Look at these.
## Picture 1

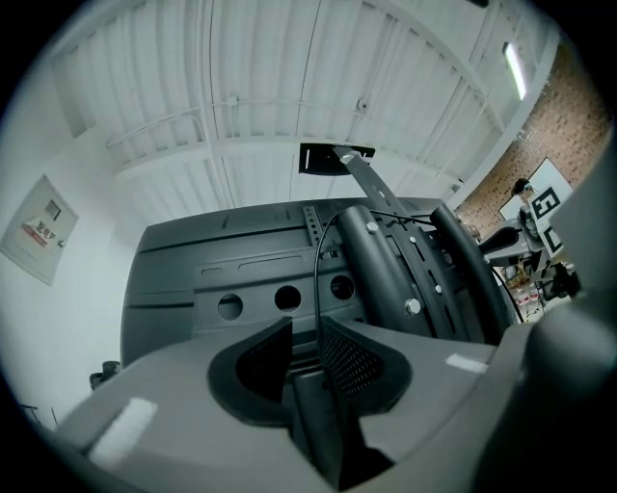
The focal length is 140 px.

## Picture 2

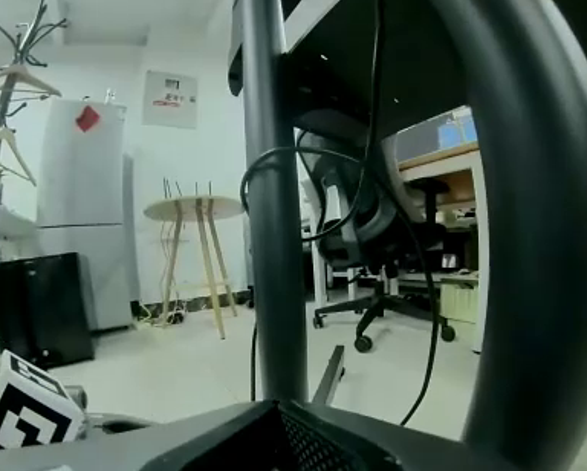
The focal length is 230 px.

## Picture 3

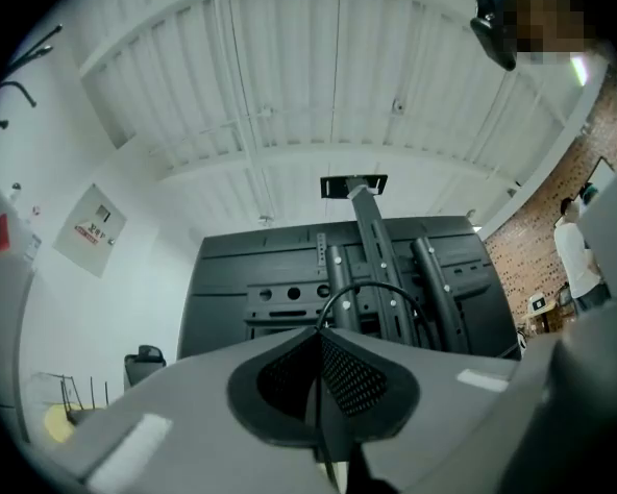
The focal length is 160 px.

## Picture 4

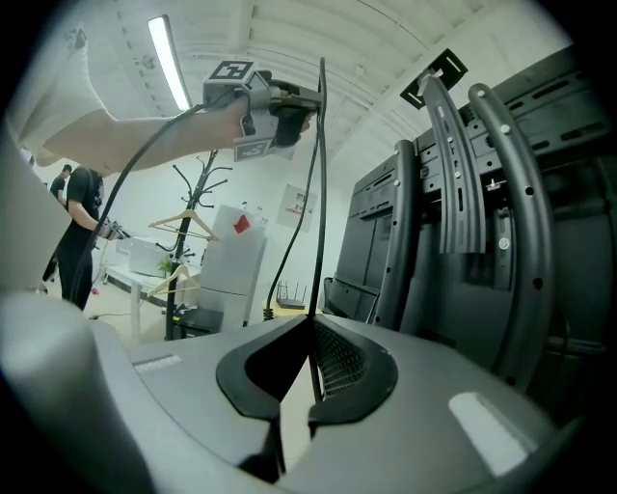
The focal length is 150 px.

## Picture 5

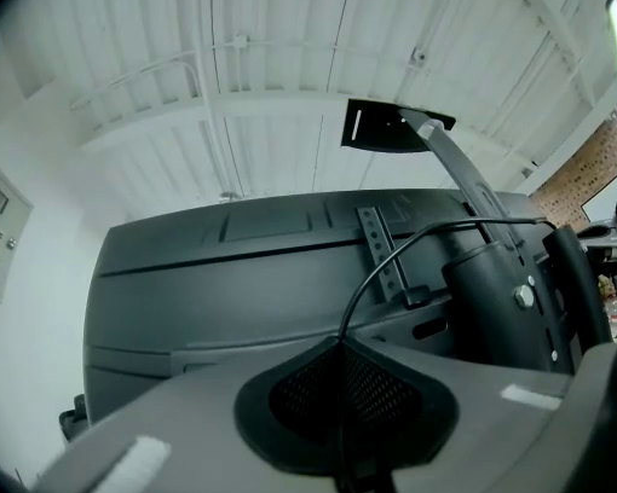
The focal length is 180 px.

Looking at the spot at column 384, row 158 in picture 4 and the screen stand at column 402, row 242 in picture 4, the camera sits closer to the screen stand at column 402, row 242 in picture 4.
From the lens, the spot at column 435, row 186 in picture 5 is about 207 centimeters away.
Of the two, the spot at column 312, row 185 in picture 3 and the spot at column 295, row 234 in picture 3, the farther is the spot at column 312, row 185 in picture 3.
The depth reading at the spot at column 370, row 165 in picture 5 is 171 centimeters.
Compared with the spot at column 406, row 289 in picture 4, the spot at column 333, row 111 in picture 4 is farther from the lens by 111 centimeters.
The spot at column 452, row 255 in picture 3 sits 34 centimeters from the camera.
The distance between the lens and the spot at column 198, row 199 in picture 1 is 148 centimeters.
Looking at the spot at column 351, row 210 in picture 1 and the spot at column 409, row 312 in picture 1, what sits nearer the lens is the spot at column 409, row 312 in picture 1.
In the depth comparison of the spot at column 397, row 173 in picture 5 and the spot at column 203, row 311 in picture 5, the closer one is the spot at column 203, row 311 in picture 5.
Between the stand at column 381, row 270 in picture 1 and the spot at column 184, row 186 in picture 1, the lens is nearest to the stand at column 381, row 270 in picture 1.
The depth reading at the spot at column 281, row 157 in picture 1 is 136 centimeters.
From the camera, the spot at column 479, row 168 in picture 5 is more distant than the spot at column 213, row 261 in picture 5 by 147 centimeters.
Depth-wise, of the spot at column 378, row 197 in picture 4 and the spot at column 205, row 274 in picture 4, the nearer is the spot at column 378, row 197 in picture 4.
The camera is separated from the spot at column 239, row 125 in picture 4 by 16 centimeters.
